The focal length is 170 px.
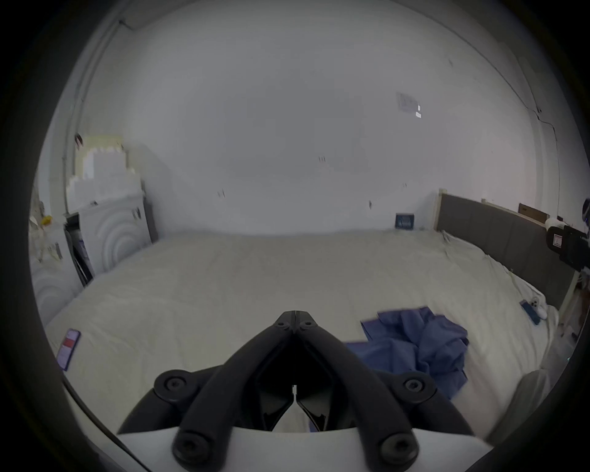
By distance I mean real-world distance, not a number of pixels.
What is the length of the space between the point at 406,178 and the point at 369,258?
2.513 feet

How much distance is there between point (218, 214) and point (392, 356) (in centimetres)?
116.4

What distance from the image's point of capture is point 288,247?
2.837 feet

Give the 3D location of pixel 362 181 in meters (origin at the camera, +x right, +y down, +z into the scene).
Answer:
(0.439, -0.358, 1.050)

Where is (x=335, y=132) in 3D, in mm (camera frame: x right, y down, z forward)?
(248, -648, 946)

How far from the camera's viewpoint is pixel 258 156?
987mm

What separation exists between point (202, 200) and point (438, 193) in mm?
1736

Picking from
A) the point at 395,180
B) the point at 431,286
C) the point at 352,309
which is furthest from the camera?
the point at 395,180

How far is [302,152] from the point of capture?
0.986 m

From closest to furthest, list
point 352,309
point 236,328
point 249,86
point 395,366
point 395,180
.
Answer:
point 395,366 → point 236,328 → point 352,309 → point 249,86 → point 395,180

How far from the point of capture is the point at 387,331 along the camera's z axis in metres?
0.343

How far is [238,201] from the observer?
1073mm

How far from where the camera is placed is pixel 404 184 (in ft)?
3.463

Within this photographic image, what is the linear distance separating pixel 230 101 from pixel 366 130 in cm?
90.6

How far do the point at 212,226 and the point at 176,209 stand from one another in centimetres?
31.8

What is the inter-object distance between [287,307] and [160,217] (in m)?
1.253

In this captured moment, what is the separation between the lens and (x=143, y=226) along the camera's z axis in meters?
0.927

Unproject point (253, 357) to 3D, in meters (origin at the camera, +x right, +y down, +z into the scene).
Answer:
(-0.018, 0.051, 0.060)

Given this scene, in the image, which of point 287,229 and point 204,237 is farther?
point 287,229

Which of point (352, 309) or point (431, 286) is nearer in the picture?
point (352, 309)

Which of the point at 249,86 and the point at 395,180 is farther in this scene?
the point at 395,180

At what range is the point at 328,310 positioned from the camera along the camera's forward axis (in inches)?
17.41

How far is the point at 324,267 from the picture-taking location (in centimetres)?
66.5
